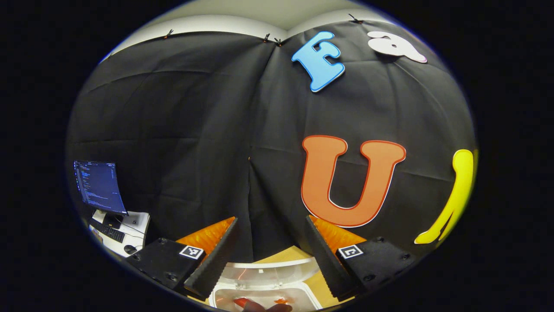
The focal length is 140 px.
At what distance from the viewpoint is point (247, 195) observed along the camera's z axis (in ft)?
2.08

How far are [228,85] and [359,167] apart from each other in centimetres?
63.5

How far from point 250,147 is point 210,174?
0.23 metres

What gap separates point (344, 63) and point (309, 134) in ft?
1.01

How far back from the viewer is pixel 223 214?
2.006 ft

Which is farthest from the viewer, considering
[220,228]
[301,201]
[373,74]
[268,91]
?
[268,91]

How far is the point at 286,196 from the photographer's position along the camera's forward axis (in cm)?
48.5

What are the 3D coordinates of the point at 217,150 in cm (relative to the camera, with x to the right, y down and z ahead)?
(-26.2, -4.6, 56.9)

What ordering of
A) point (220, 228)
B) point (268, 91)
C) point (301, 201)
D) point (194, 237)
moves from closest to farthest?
point (194, 237) → point (220, 228) → point (301, 201) → point (268, 91)

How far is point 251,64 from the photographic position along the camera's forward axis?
20.87 inches

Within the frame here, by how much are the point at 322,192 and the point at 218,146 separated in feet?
1.53

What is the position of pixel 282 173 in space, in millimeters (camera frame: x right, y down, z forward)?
(23, 60, 497)

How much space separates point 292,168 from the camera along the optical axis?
46.9 cm

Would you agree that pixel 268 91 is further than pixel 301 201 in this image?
Yes

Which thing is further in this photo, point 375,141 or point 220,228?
point 375,141

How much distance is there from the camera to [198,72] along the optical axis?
1.484 ft

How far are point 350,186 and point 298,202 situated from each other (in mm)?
195

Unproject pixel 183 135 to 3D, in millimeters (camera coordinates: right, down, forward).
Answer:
(-421, -123, 518)

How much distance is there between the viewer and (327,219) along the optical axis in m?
0.36

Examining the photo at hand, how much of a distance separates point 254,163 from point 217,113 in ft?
1.00

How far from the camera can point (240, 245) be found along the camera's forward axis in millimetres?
616

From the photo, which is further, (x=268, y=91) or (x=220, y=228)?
(x=268, y=91)

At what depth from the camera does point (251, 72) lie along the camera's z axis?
540 millimetres
